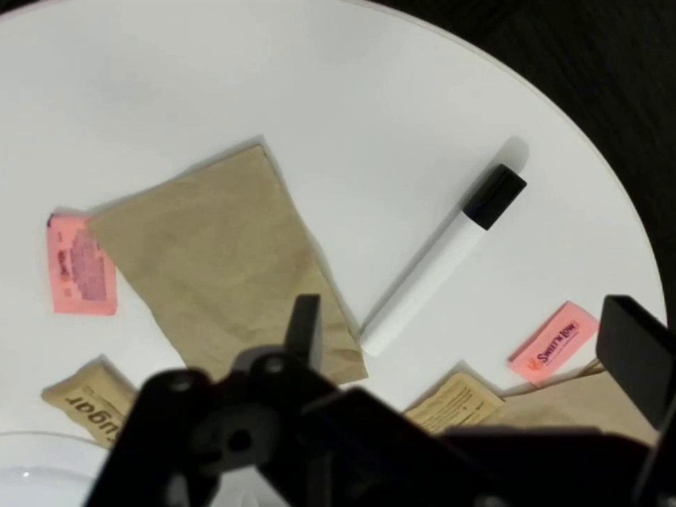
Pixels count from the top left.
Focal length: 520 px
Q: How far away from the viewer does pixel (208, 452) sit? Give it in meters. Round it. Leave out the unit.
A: 0.11
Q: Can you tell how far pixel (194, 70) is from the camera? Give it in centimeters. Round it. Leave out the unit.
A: 26
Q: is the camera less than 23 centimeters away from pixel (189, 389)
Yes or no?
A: Yes.
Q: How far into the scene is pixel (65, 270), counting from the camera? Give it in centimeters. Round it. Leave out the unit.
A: 30
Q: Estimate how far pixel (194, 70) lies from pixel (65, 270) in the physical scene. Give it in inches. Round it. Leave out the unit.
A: 5
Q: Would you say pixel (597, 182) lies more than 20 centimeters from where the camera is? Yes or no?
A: Yes.
